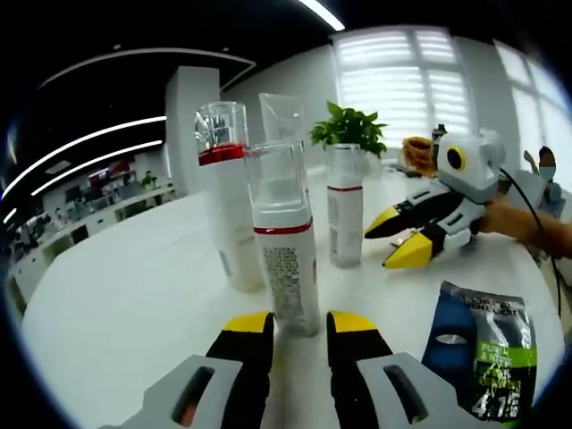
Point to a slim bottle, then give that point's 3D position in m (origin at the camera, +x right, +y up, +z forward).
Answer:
[344,211], at (0.045, 0.014, 0.170)

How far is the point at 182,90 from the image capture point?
176.1cm

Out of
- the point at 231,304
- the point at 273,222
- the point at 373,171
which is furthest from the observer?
the point at 373,171

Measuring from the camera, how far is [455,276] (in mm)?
140

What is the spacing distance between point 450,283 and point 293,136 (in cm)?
21.7

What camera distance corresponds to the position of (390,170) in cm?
104.1

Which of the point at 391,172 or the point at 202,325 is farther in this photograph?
the point at 391,172

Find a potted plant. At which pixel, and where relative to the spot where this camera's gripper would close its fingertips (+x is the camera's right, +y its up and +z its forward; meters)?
(350, 130), offset (0.249, 0.480, 0.619)

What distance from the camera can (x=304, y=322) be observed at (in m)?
0.11

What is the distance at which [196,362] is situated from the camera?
2.09 inches

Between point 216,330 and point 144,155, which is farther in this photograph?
point 144,155

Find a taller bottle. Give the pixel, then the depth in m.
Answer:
(228, 211), 0.138 m

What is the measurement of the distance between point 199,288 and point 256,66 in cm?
372.6

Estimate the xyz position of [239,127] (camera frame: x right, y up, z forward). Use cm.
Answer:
(-4.4, 7.9, 13.2)

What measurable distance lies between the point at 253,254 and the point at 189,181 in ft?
8.35

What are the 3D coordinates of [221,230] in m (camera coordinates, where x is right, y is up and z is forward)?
(-0.060, -0.003, 0.145)

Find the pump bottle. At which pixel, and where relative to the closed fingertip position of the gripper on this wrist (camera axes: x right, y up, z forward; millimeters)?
[286, 242], offset (-1, 43, -38)

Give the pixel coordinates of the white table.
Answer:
[107,304]

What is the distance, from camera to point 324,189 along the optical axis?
1.978 feet

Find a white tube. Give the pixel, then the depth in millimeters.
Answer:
[282, 116], 174 millimeters

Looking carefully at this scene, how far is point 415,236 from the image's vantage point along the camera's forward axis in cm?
15.1

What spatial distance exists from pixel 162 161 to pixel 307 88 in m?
4.58

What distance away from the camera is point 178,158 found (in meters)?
2.12
